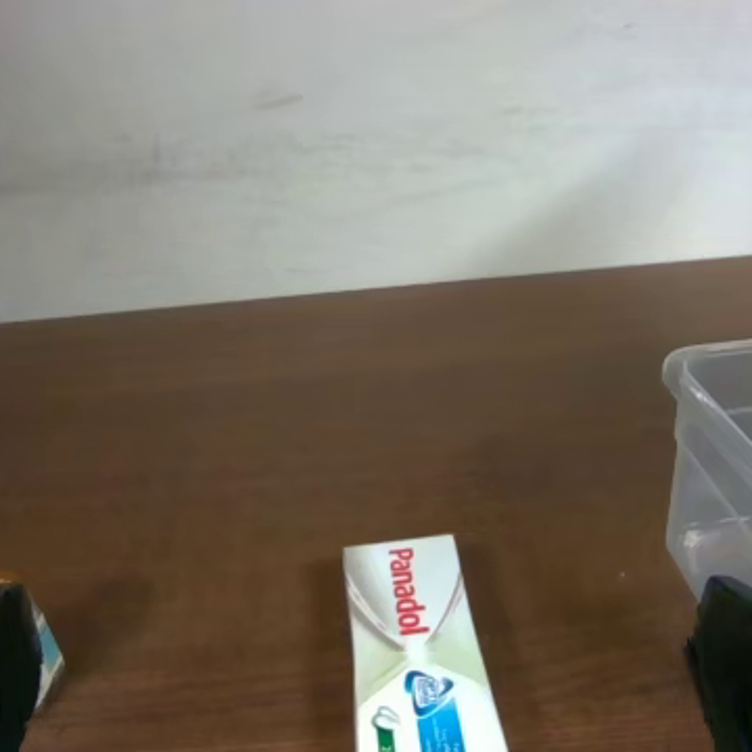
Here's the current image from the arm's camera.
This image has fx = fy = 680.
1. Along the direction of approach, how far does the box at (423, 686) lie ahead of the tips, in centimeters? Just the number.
9.6
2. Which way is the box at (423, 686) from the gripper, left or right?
right
